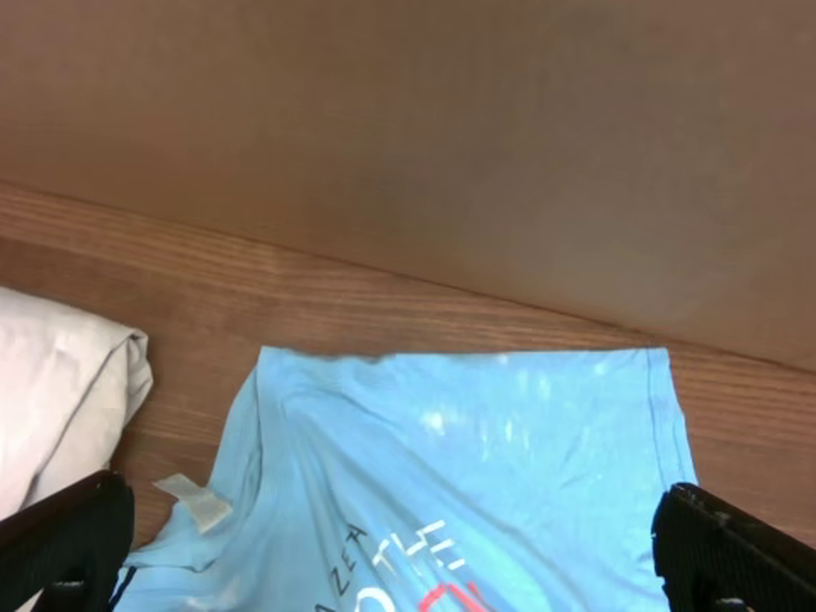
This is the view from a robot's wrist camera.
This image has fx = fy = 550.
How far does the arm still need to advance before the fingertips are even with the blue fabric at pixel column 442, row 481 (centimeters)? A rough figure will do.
Roughly 23 centimeters ahead of the tips.
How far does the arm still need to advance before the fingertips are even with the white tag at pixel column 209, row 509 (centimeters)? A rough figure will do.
Roughly 20 centimeters ahead of the tips.
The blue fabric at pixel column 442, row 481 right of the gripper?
Yep
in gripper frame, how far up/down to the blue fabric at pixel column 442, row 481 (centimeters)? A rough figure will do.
It's 22 centimeters down in the gripper's frame.
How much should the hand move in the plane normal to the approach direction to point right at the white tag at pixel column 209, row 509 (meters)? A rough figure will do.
You'd move 0.13 meters to the left and 0.22 meters down.
